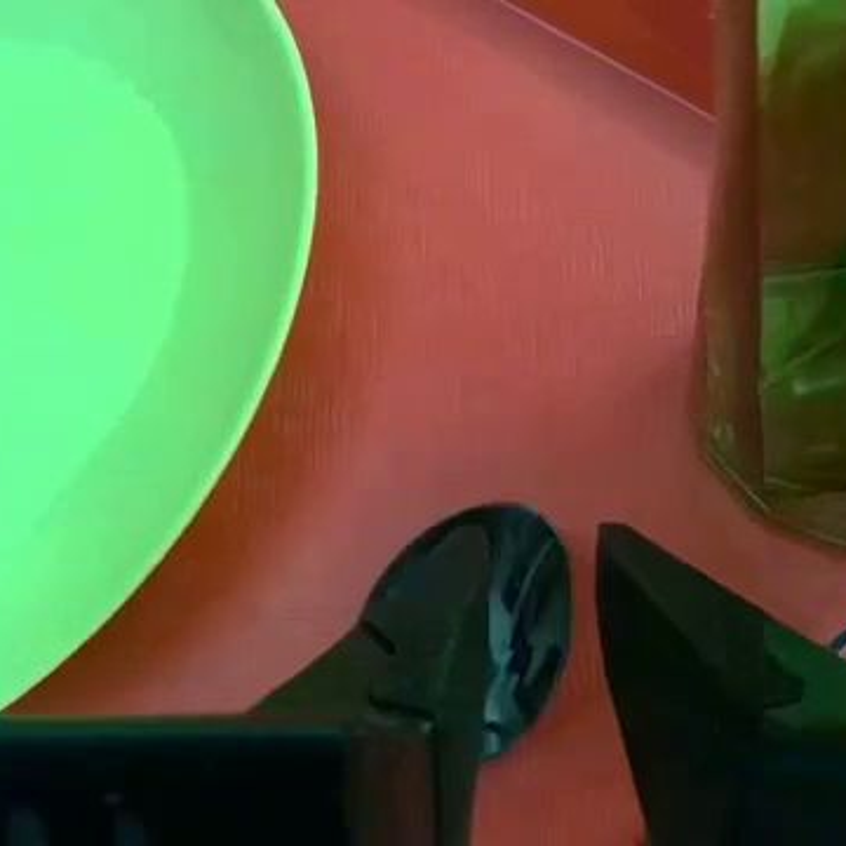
Q: Along the line the hand is pointing, how far ahead of the fingertips does the dark spoon near (511,598) lie in centimeters?
A: Around 2.3 centimetres
Q: What move in the plane at right angles to the fingers makes the tool tip face the dark spoon near (511,598) head-on in centimeters?
A: Left: 0.5 centimetres, down: 2.3 centimetres
